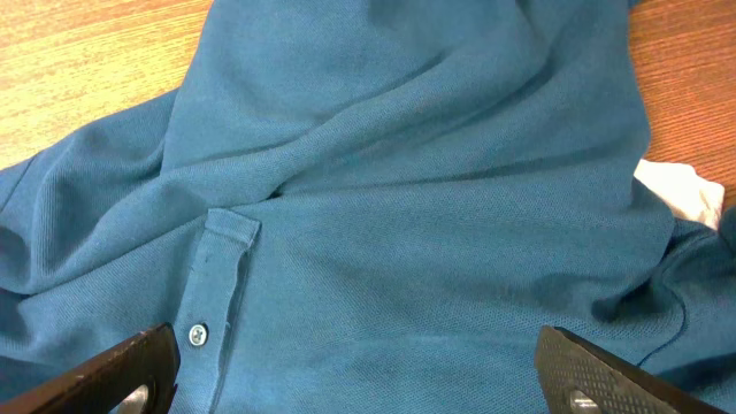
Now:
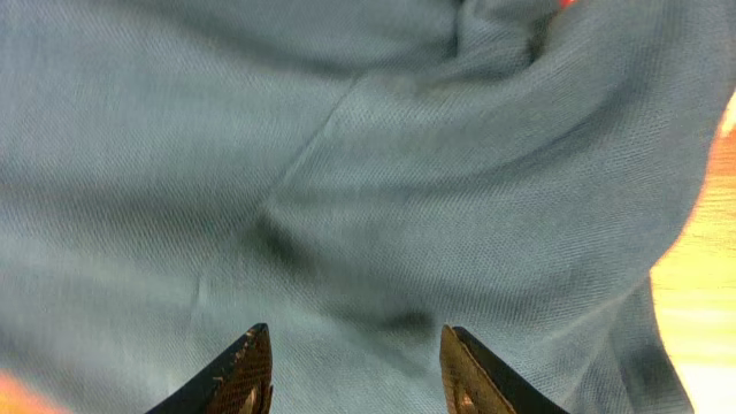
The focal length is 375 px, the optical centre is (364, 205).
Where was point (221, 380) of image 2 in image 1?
on the gripper
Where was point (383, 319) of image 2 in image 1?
out of view
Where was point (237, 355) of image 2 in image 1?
on the gripper
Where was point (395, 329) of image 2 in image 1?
out of view
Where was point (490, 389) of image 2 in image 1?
on the gripper
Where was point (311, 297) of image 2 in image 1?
out of view
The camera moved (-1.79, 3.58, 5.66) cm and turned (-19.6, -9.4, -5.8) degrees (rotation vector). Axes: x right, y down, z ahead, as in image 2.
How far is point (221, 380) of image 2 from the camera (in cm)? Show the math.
Same point in image 1: it moves with the camera, so can't triangulate
Depth ~ 6.4 cm
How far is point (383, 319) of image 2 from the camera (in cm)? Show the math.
Same point in image 1: out of view, so can't triangulate
Depth ~ 17.6 cm
